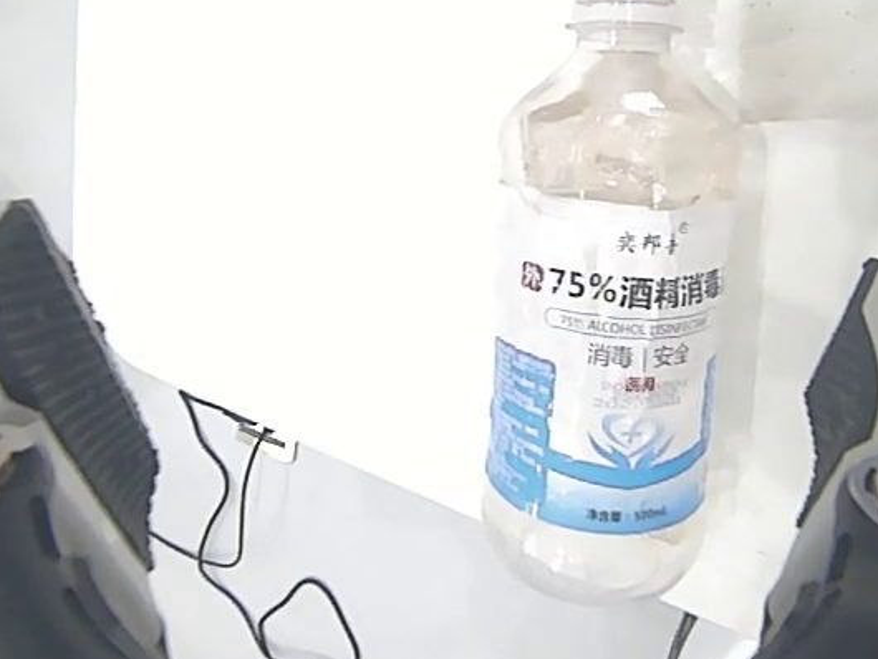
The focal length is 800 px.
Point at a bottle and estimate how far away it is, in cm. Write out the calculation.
Position in the image: (618, 156)
Edges: (497, 266), (724, 277)
Size in the image = sqrt((724 - 497)**2 + (277 - 266)**2) = 227 px
Actual size ~ 6.0 cm
Distance from the camera = focal length * actual size / size in the image = 800 * 6.0 / 227 = 21.1 cm
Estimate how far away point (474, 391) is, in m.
0.295
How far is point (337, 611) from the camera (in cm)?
117.8
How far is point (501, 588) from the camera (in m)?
1.055
